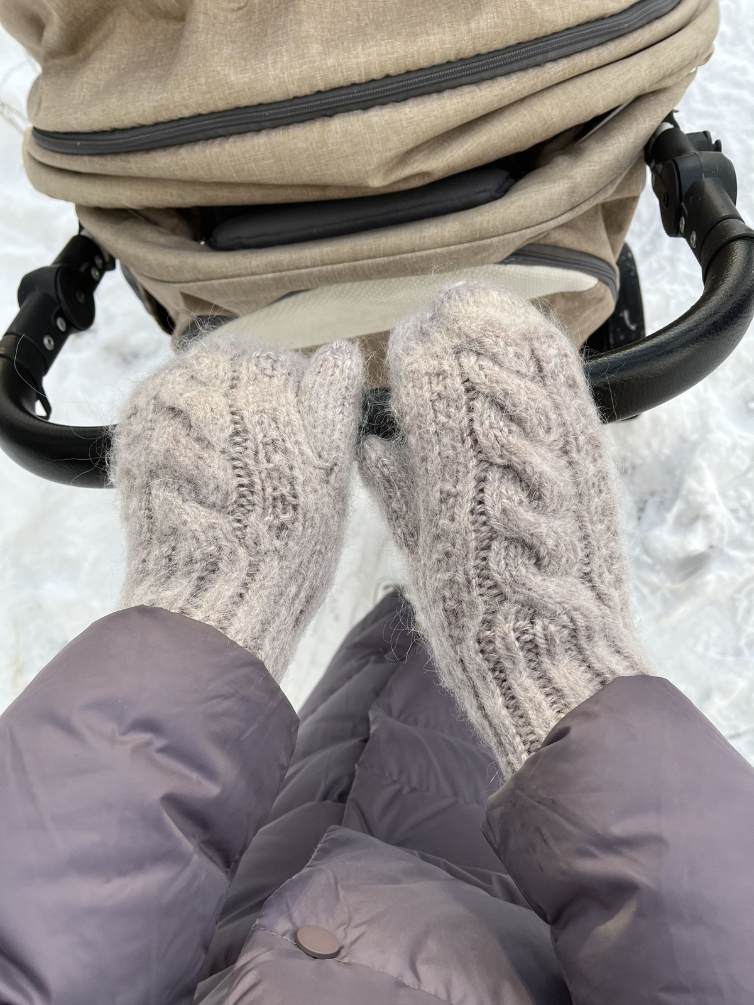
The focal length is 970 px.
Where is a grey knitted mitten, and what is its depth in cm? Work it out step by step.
Position in the image: (506, 512)
Opposite edges: (465, 284), (538, 746)
Size in the image = √((538 − 465)² + (746 − 284)²) = 468 px
True size ≈ 20.4 cm
Distance = focal length × true size ÷ size in the image = 970 × 20.4 ÷ 468 = 42.3 cm
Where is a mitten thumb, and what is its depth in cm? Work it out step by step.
Position in the image: (391, 487)
Opposite edges: (373, 436), (413, 551)
Size in the image = √((413 − 373)² + (551 − 436)²) = 122 px
True size ≈ 5.7 cm
Distance = focal length × true size ÷ size in the image = 970 × 5.7 ÷ 122 = 45.3 cm
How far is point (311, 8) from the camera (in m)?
0.454
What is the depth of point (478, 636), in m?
0.429
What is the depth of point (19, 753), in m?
0.366
